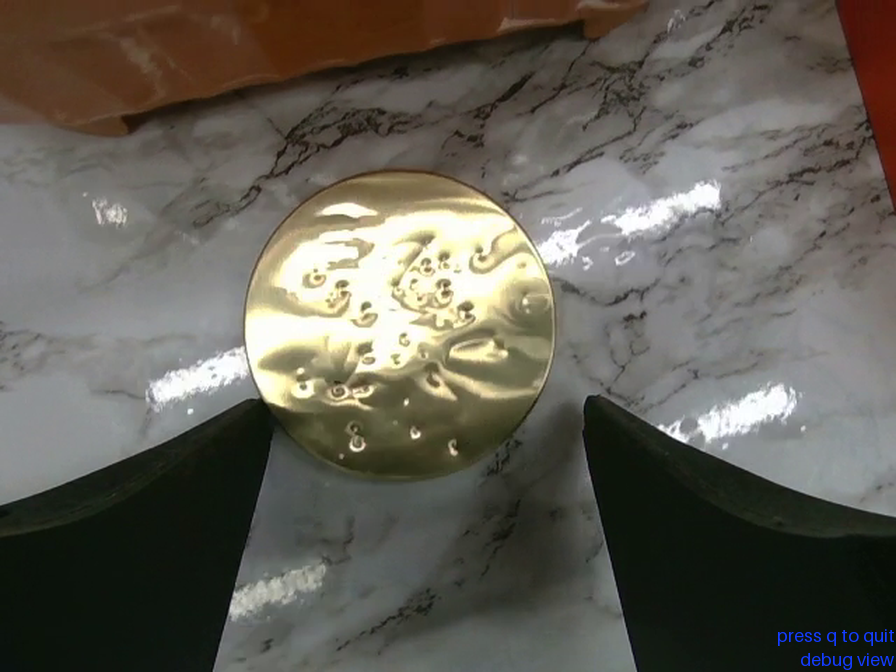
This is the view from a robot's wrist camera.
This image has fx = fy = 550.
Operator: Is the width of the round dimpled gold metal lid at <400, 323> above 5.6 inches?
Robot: No
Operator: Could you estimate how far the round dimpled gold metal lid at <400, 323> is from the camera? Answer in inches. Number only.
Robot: 5.7
